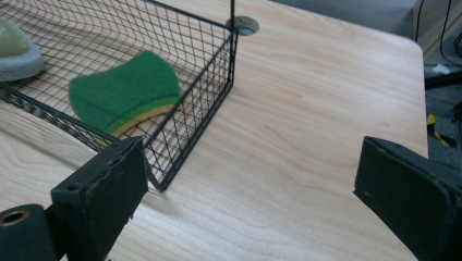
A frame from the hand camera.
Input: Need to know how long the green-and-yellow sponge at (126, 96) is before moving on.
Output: about 9.6 centimeters
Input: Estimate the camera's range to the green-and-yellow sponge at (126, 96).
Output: about 22.3 centimeters
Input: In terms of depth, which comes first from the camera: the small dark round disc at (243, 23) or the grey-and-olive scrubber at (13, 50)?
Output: the grey-and-olive scrubber
